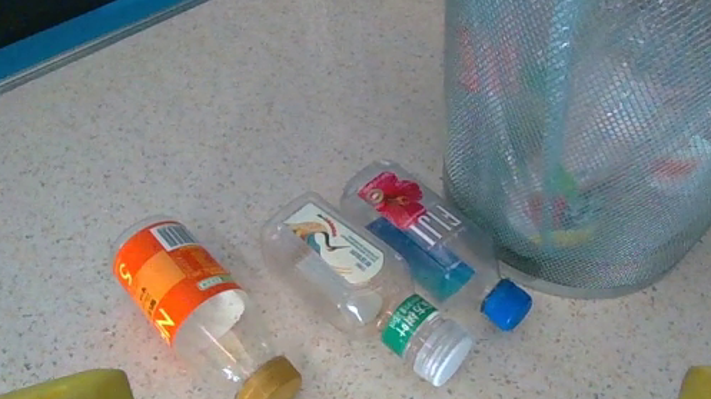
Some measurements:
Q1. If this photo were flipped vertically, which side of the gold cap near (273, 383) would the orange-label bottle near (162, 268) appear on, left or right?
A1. left

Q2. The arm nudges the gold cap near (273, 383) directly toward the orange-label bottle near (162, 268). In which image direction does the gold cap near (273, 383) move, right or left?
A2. left

